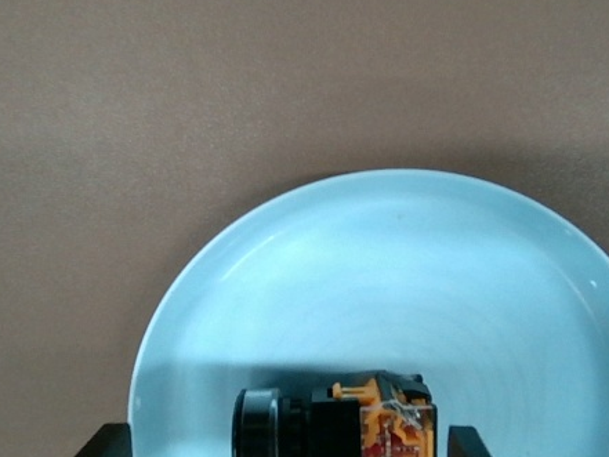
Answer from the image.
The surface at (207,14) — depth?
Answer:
~7.3 inches
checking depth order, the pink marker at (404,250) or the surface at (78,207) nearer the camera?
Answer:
Not found
